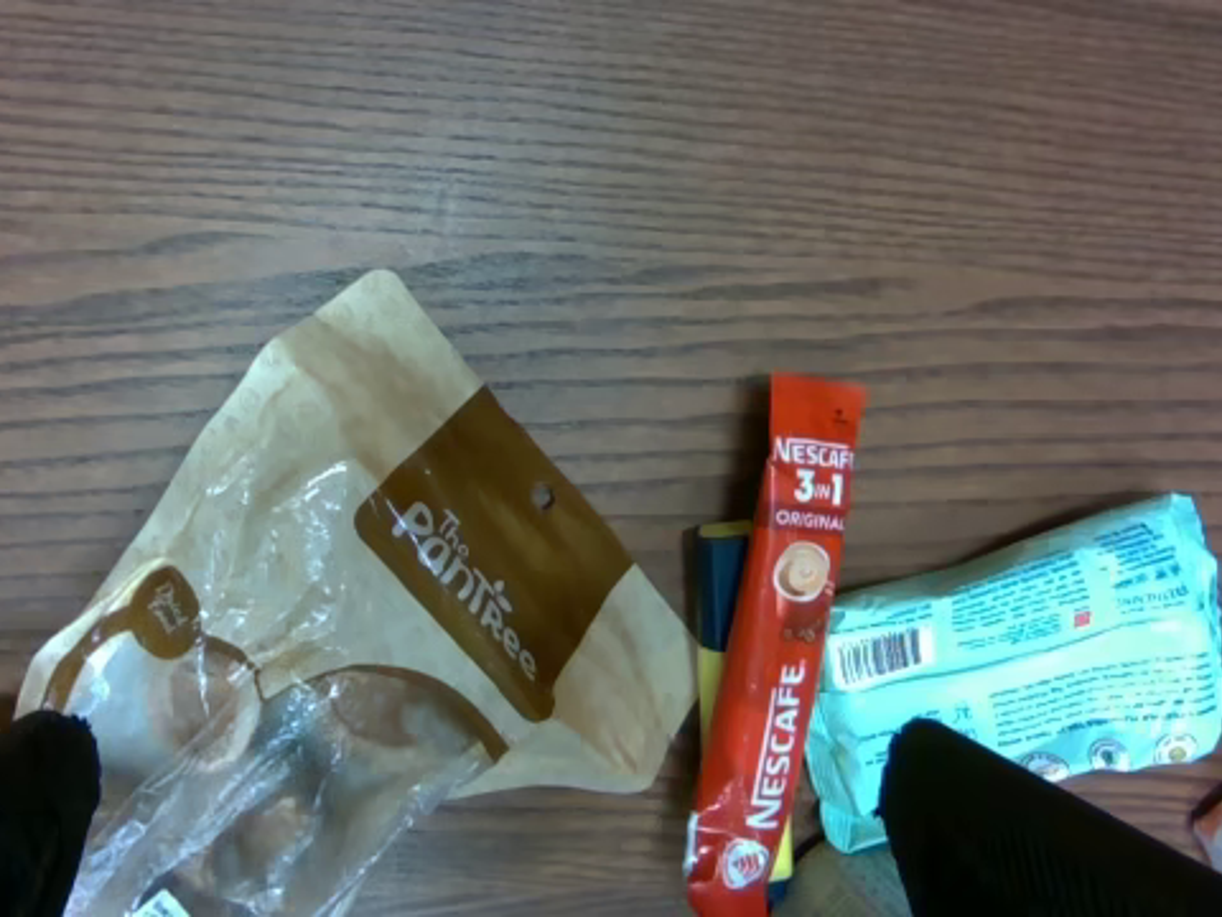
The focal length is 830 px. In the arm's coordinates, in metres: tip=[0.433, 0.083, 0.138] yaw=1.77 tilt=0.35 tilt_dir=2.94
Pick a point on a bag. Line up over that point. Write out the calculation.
Bag: pixel (378, 635)
Spot straight below the gripper: (431, 550)
Error right in the picture ≈ -0.013 m
Error up in the picture ≈ -0.022 m
Picture right, in the arm's axes = (cos(yaw), sin(yaw)) = (cos(1.77), sin(1.77)) = (-0.198, 0.980)
Picture up, in the arm's axes = (-sin(yaw), cos(yaw)) = (-0.980, -0.198)
Move = error right × picture right + error up × picture up = -0.013 × (-0.198, 0.980) + (-0.022) × (-0.980, -0.198) = (0.024, -0.008) m
New position = tip + move = (0.433, 0.083) + (0.024, -0.008) = (0.457, 0.075) m
Length of the move = √(0.024² + (-0.008)²) = 0.025 m
Lined up already (within 0.02 m)? 0.025 ≥ 0.02, so no
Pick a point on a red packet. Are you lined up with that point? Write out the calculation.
Red packet: pixel (790, 576)
Spot straight below the gripper: (431, 550)
Error right in the picture ≈ 0.098 m
Error up in the picture ≈ -0.011 m
Picture right, in the arm's axes = (cos(yaw), sin(yaw)) = (cos(1.77), sin(1.77)) = (-0.198, 0.980)
Picture up, in the arm's axes = (-sin(yaw), cos(yaw)) = (-0.980, -0.198)
Move = error right × picture right + error up × picture up = 0.098 × (-0.198, 0.980) + (-0.011) × (-0.980, -0.198) = (-0.009, 0.098) m
New position = tip + move = (0.433, 0.083) + (-0.009, 0.098) = (0.424, 0.181) m
Length of the move = √((-0.009)² + 0.098²) = 0.098 m
Lined up (within 0.02 m)? 0.098 ≥ 0.02, so no
